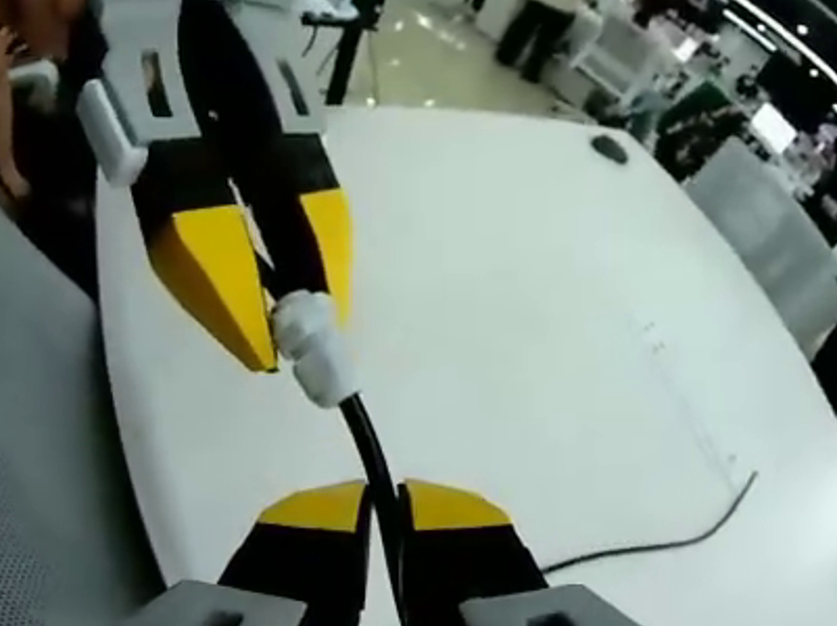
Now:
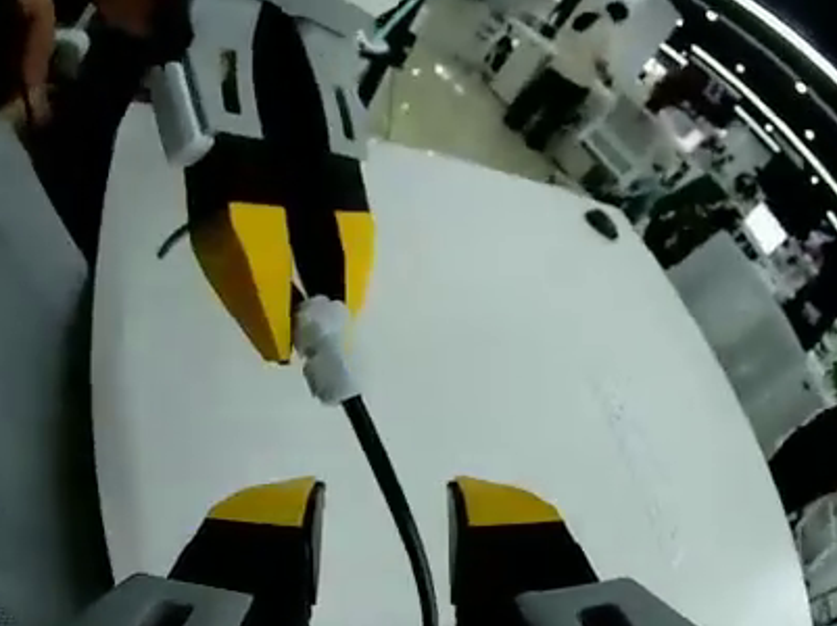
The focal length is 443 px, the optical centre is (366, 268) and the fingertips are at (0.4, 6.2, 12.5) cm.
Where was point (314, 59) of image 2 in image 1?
[250, 39]
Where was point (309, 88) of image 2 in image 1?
[250, 71]
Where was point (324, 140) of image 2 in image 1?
[274, 123]
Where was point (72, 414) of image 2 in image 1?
[106, 451]
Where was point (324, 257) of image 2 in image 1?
[296, 248]
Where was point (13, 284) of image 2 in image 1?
[24, 337]
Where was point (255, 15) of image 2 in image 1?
[176, 9]
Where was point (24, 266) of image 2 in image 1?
[29, 318]
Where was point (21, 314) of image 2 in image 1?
[39, 363]
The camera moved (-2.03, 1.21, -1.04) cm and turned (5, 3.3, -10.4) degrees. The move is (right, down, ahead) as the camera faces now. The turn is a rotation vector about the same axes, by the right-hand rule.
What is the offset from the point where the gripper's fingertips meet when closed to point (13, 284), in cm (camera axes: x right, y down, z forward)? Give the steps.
In image 1: (24, 337)
Lens distortion: too large to triangulate
Depth ≈ 22.1 cm
Right of the camera ≈ -23.0 cm
Down from the camera ≈ 1.1 cm
Offset = (right, down, depth) - fingertips = (-23.0, 1.1, 22.1) - (0.4, 6.2, 12.5) = (-23.4, -5.1, 9.6) cm
Would closing now pinch that exact spot? no
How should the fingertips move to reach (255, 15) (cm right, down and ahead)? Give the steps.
In image 1: (176, 9)
Lens distortion: too large to triangulate
Depth ≈ 13.2 cm
Right of the camera ≈ -3.8 cm
Down from the camera ≈ -8.8 cm
Offset = (right, down, depth) - fingertips = (-3.8, -8.8, 13.2) - (0.4, 6.2, 12.5) = (-4.2, -15.0, 0.7) cm
Would closing now pinch that exact spot? no
